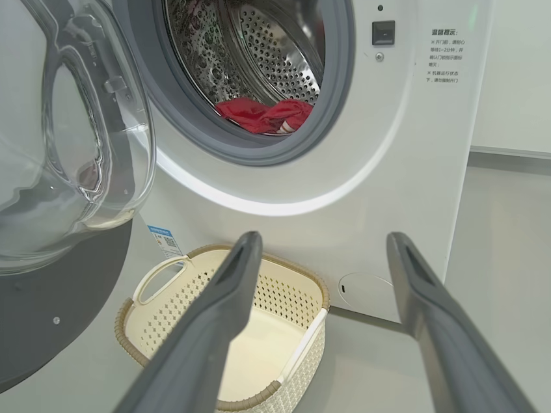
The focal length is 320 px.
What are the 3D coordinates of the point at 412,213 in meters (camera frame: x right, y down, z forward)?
(0.159, 0.008, 0.359)

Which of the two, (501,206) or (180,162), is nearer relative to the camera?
(180,162)

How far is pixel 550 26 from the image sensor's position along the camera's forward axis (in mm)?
588

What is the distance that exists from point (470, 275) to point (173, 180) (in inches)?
21.90

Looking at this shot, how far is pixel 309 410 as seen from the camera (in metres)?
0.435

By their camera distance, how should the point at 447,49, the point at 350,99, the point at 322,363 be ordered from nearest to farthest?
the point at 447,49 < the point at 350,99 < the point at 322,363

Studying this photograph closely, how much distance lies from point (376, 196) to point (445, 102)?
129mm

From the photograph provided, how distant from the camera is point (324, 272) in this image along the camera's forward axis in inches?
19.39

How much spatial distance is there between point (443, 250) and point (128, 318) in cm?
42.7

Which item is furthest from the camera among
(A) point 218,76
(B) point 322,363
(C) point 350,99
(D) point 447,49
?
(A) point 218,76

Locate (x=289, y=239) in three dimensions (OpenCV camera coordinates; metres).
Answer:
(0.021, 0.049, 0.483)

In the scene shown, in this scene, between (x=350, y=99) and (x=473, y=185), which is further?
(x=473, y=185)

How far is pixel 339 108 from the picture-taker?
1.137 feet

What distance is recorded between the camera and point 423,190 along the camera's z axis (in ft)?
1.101

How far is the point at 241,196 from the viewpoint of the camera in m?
0.500

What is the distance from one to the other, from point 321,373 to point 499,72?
74.4 cm

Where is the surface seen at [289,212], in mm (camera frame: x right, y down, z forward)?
(21, 8, 452)

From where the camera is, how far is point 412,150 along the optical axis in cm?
31.7

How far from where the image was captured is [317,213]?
0.426 m

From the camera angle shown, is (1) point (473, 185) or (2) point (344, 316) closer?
(2) point (344, 316)

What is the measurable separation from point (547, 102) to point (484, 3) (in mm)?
648

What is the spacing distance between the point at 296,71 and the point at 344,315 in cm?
52.8

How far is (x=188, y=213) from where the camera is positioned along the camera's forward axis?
0.562m
